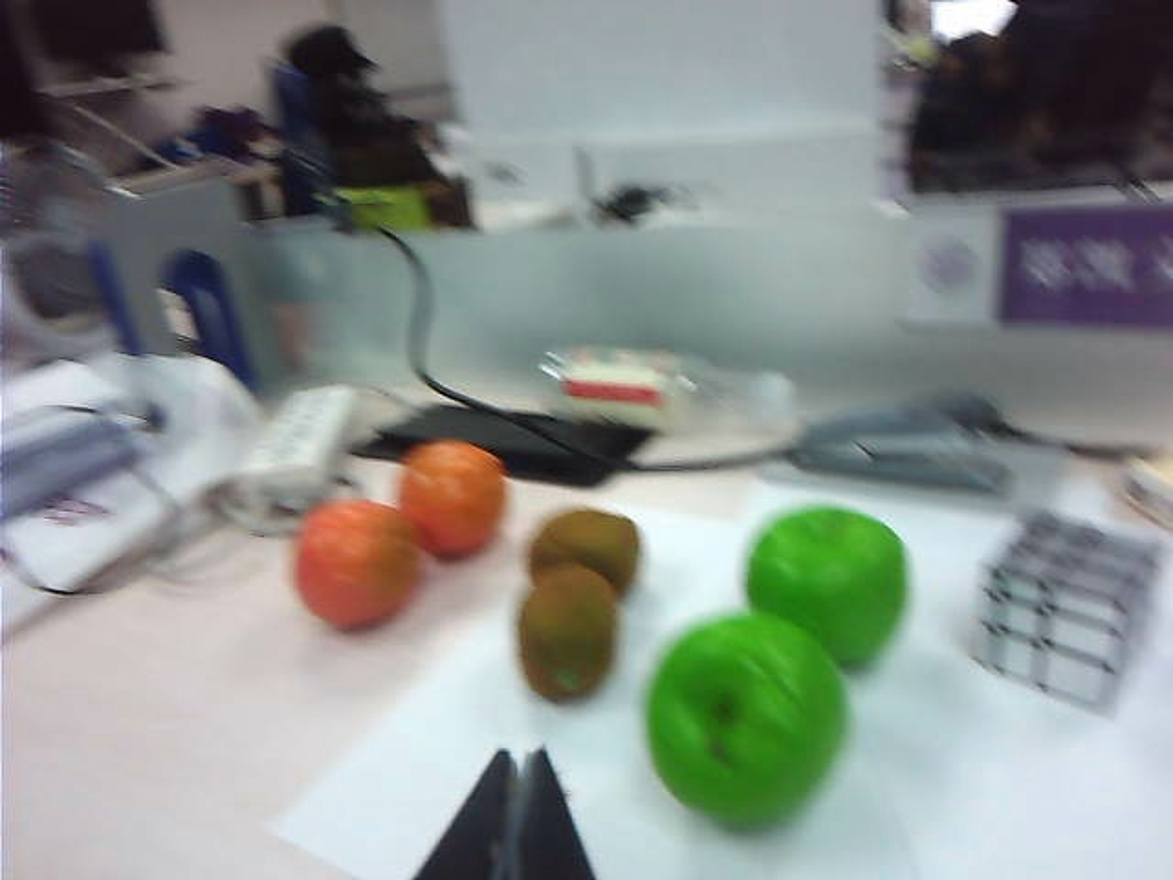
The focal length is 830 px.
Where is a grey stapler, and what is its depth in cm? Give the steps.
Pixel: (919, 440)
Endpoints: (896, 481), (905, 404)
Size in the image = √((905 − 896)² + (481 − 404)²) = 78 px
True size ≈ 5.0 cm
Depth = focal length × true size ÷ size in the image = 830 × 5.0 ÷ 78 = 53.2 cm
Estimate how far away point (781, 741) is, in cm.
30.0
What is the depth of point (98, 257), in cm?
79.7
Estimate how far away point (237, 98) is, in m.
4.283
